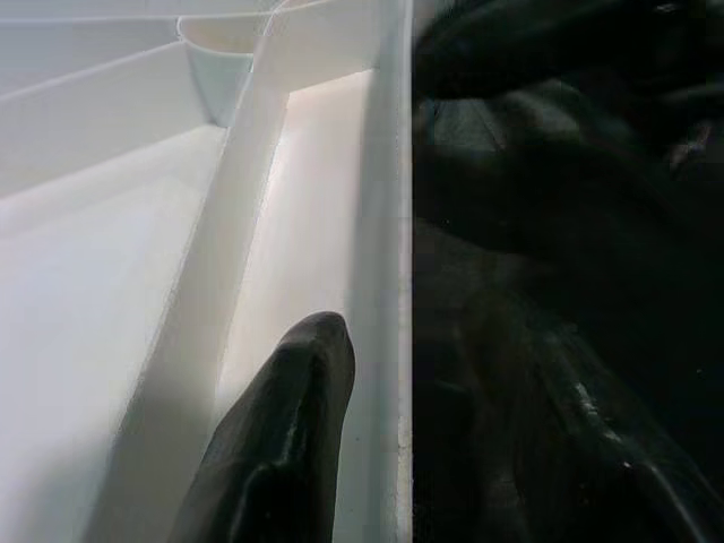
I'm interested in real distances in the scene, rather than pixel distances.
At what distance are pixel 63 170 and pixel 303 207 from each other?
11.8 centimetres

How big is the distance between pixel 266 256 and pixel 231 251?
0.041 feet

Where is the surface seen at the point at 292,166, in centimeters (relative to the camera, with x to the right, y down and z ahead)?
(-2.9, -4.0, 17.5)

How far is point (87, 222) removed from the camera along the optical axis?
0.594 ft

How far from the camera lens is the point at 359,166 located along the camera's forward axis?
0.17 m

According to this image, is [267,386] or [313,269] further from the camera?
[313,269]

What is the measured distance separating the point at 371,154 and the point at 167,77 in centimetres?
9.4

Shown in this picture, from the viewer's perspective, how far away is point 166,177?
0.624 ft

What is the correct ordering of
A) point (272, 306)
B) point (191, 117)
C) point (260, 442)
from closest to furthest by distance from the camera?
1. point (260, 442)
2. point (272, 306)
3. point (191, 117)

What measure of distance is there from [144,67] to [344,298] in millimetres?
134

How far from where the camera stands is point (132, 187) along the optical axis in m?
0.19

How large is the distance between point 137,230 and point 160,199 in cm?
1.6

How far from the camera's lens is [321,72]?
0.20 metres

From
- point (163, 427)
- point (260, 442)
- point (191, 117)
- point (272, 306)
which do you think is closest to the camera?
point (260, 442)

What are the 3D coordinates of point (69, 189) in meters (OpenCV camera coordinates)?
(-0.128, -0.035, 0.194)

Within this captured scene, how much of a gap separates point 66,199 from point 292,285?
12.0cm

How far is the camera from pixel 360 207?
0.16 meters

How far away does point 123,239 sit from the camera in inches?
6.80

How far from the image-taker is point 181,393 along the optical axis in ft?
0.34

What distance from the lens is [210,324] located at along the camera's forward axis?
0.12 m

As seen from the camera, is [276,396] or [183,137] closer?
[276,396]

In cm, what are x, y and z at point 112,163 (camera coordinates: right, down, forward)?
(-11.3, -4.8, 20.2)

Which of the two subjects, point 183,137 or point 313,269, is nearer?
point 313,269
